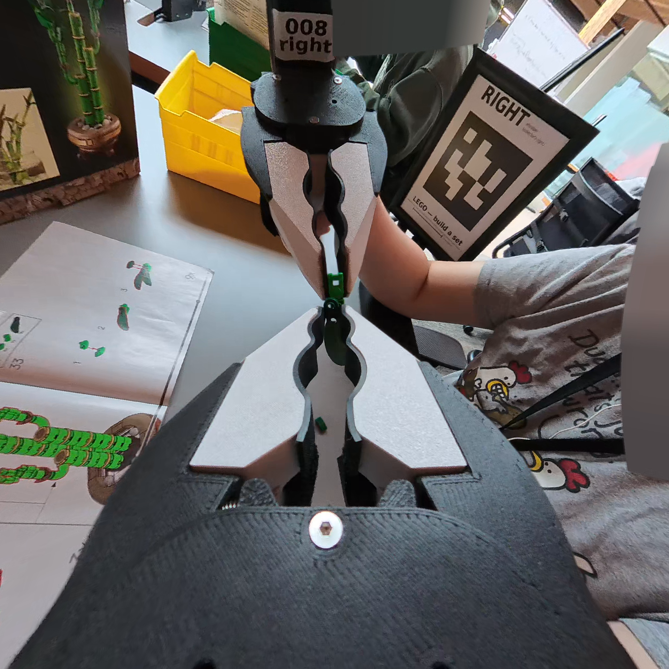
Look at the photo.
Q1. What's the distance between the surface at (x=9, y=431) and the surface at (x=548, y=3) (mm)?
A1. 4219 mm

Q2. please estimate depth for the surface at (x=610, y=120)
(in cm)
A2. 411.0 cm

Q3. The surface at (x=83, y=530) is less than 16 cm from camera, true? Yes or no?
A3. no

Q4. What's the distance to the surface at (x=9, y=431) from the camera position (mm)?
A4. 216 mm

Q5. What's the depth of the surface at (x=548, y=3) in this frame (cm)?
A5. 241.7 cm

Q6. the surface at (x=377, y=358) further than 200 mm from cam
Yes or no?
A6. no

